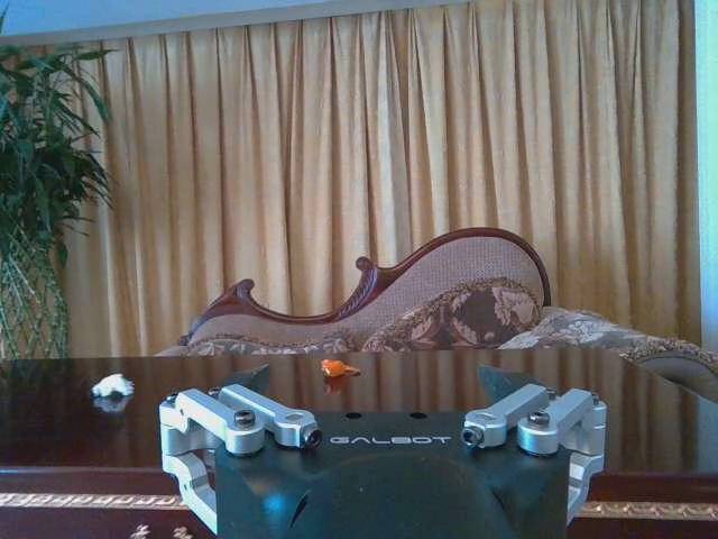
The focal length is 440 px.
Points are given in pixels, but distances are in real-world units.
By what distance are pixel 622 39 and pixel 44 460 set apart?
3.02 meters

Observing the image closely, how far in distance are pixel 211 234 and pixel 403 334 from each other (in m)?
1.46

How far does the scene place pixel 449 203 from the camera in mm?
2509

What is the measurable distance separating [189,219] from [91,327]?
0.93 metres

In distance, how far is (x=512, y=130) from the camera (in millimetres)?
2457

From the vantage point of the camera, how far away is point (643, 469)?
1.230 feet

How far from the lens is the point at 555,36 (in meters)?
2.42

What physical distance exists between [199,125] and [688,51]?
2746mm

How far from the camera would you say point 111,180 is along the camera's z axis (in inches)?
104.80

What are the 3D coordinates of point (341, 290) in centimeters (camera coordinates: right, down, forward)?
(-7.4, 10.4, 257.9)

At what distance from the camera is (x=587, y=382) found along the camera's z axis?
1.940ft

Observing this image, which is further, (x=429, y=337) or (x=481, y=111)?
(x=481, y=111)

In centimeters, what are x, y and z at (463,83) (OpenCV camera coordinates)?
(62.1, -107.1, 248.0)

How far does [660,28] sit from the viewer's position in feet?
7.79

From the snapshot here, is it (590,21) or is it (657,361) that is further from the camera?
(590,21)

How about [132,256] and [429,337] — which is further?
[132,256]

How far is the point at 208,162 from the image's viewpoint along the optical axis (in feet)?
8.57

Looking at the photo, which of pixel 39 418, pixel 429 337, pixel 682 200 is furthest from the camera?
pixel 682 200

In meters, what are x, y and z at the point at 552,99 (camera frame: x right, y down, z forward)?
(1.101, -0.962, 2.425)

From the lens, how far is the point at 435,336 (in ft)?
5.58

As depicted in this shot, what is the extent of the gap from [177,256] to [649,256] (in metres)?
2.72

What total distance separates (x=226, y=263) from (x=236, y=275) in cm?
9.8

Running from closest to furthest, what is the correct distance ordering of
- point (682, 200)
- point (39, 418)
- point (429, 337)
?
point (39, 418) → point (429, 337) → point (682, 200)
